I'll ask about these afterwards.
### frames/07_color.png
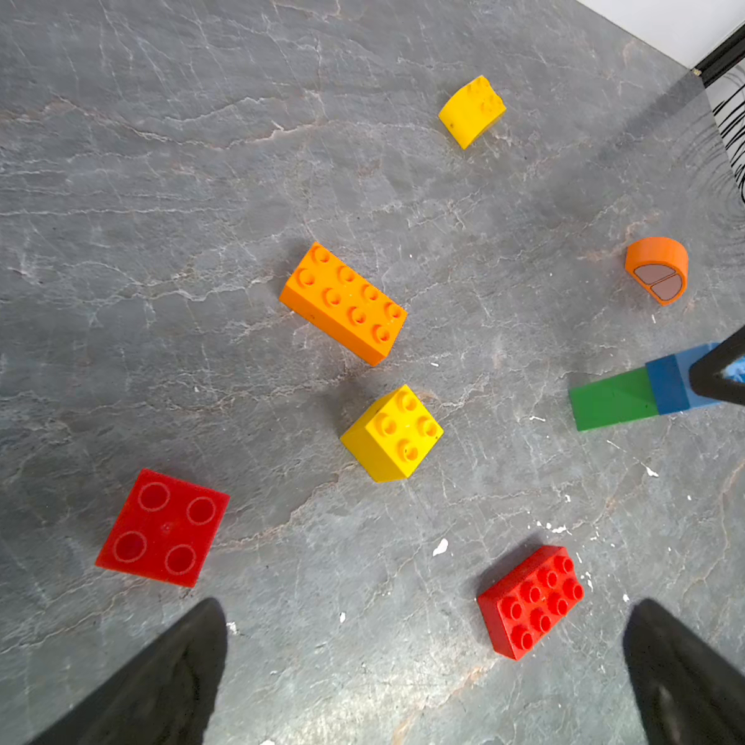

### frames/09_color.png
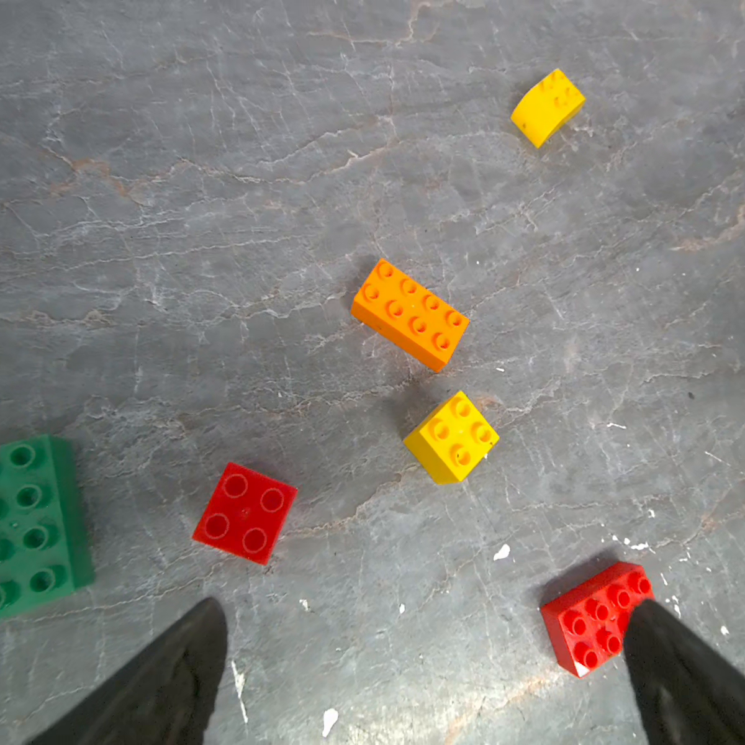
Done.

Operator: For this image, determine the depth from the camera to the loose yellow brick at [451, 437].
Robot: 0.208m
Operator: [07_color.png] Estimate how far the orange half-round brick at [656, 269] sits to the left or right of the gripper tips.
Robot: right: 0.222m
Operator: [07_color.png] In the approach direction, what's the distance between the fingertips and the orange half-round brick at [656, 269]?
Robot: 0.343m
